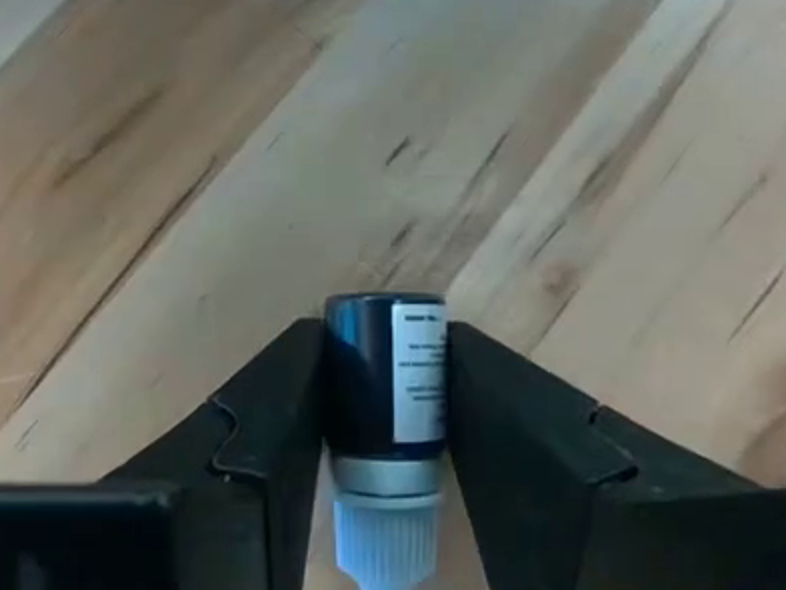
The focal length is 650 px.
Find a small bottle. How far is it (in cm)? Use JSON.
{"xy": [387, 327], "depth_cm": 8.9}
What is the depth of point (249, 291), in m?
0.100
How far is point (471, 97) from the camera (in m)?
0.106
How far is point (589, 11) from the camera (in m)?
0.109
